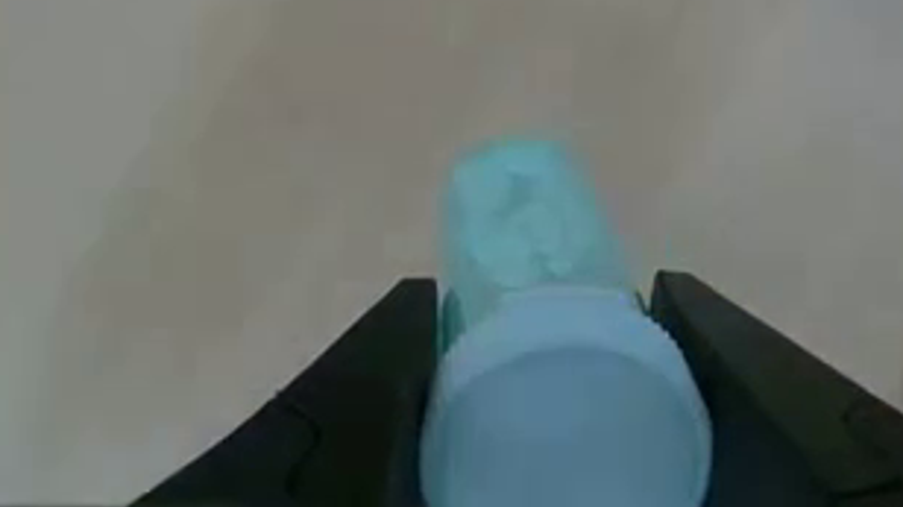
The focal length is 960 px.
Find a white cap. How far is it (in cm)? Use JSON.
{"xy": [564, 461], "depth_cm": 8.1}
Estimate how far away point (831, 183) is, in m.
0.164
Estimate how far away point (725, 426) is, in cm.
7.8
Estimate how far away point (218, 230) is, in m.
0.174
